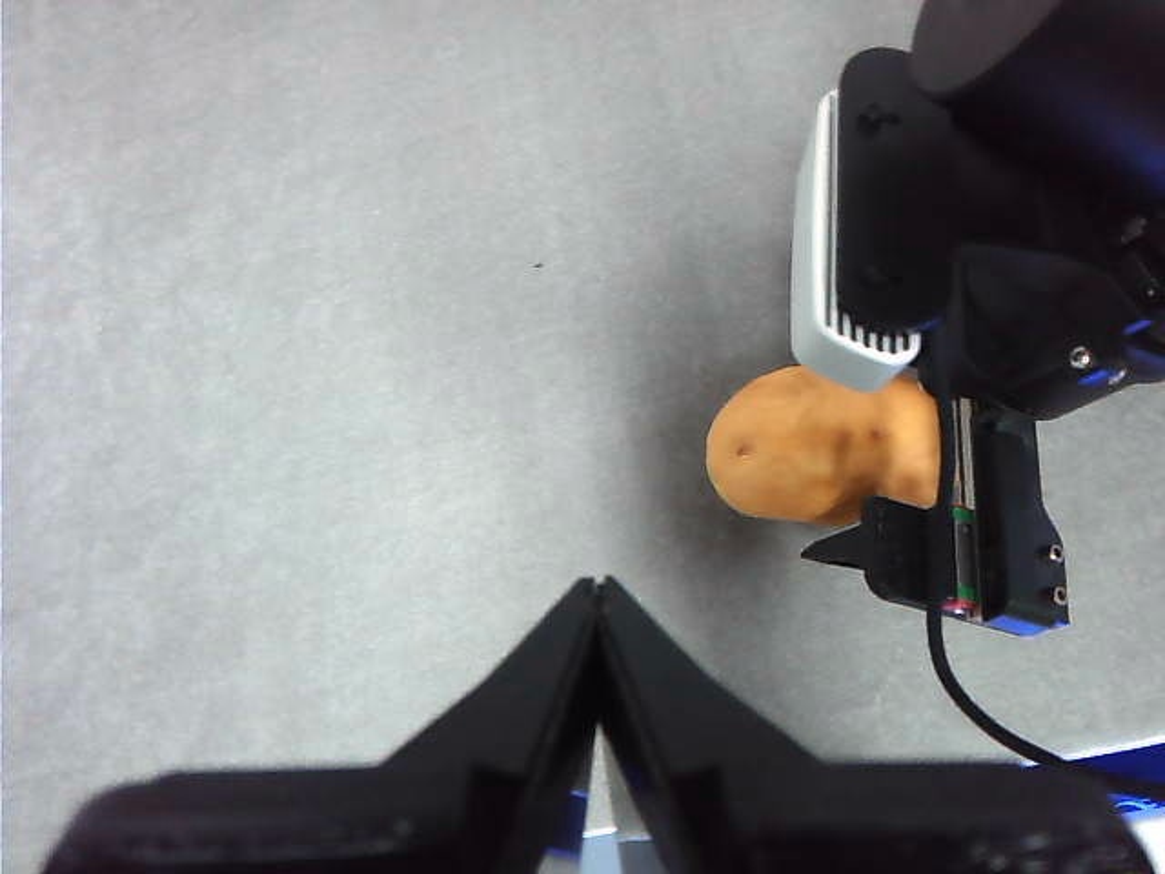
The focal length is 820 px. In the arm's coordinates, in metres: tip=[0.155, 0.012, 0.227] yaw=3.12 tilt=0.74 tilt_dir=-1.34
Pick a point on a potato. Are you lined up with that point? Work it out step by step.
Potato: at (800, 447)
Spot straight below the gripper: (727, 705)
Error right in the picture ≈ 0.035 m
Error up in the picture ≈ 0.082 m
Picture right, in the arm's axes = (cos(yaw), sin(yaw)) = (cos(3.12), sin(3.12)) = (-1.000, 0.022)
Picture up, in the arm's axes = (-sin(yaw), cos(yaw)) = (-0.022, -1.000)
Move = error right * picture right + error up * picture up = 0.035 * (-1.000, 0.022) + 0.082 * (-0.022, -1.000) = (-0.037, -0.081) m
New position = tip + move = (0.155, 0.012) + (-0.037, -0.081) = (0.118, -0.069) m
Length of the move = sqrt((-0.037)^2 + (-0.081)^2) = 0.089 m
Lined up (within 0.02 m)? 0.089 >= 0.02, so no
